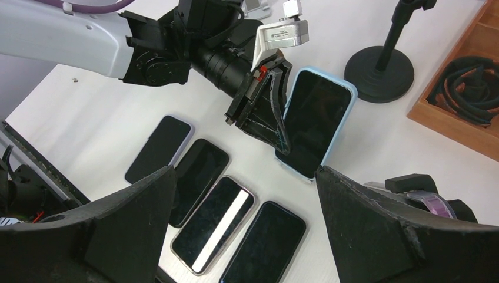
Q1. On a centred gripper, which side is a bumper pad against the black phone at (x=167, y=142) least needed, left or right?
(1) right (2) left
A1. (1)

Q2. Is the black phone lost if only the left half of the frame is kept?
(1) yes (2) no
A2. (2)

